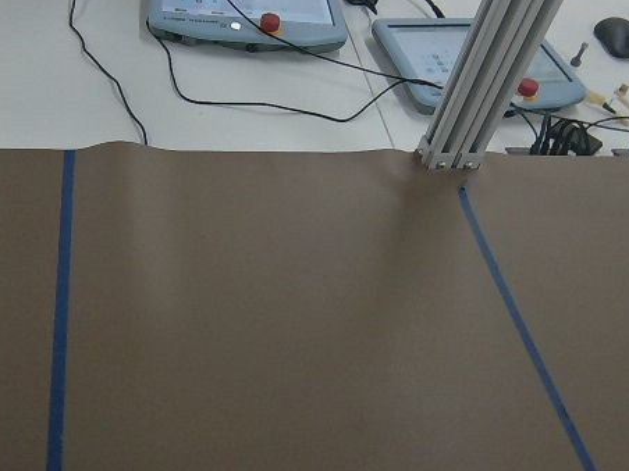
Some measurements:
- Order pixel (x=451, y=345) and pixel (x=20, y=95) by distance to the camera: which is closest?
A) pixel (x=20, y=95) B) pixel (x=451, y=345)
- B
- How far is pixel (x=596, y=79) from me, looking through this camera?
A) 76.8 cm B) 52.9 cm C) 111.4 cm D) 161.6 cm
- C
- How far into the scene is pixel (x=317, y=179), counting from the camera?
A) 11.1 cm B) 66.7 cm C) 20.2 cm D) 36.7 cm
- B
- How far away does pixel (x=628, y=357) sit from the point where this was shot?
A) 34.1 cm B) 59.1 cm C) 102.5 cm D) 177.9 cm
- B
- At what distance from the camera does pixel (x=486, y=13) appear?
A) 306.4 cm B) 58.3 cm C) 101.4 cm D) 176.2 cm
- B
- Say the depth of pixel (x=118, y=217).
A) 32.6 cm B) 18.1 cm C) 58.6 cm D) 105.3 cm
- C
